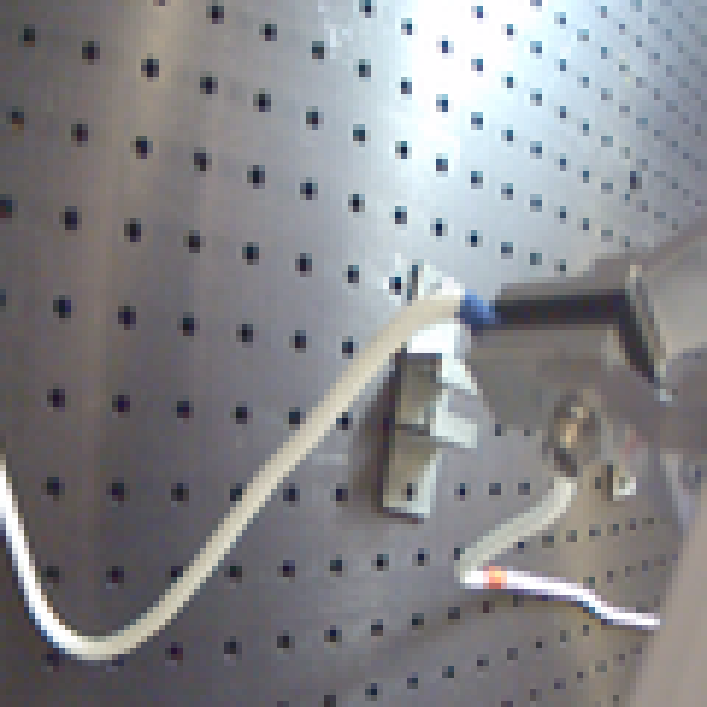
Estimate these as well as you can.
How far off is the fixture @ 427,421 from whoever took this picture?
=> 10.7 inches from the camera.
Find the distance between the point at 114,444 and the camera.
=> Estimated at 8.6 inches.
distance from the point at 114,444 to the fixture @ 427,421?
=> Estimated: 5.2 inches.
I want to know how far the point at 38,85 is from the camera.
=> Its depth is about 7.9 inches.
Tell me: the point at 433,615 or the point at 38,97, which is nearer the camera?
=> The point at 38,97 is closest.
